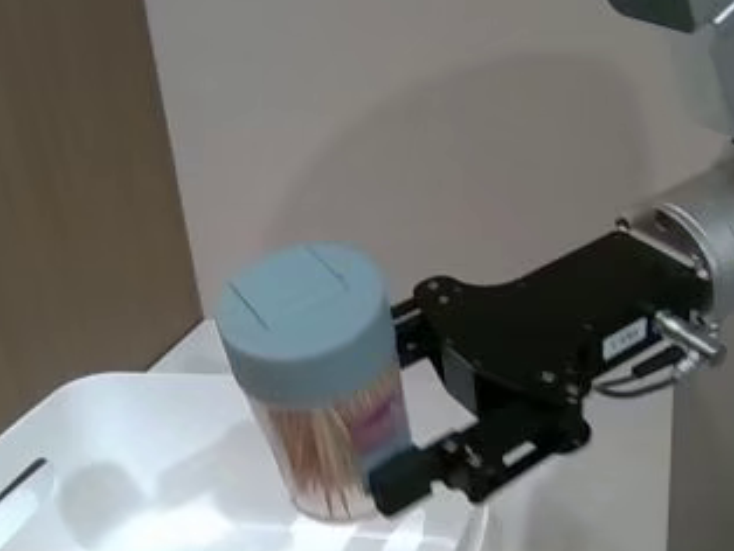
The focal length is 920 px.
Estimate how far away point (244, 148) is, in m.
0.875
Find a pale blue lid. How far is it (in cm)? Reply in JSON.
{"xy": [305, 323], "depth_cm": 27.9}
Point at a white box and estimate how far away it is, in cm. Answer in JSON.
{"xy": [127, 521], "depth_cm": 64.6}
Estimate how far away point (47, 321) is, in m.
0.750
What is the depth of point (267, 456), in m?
0.630
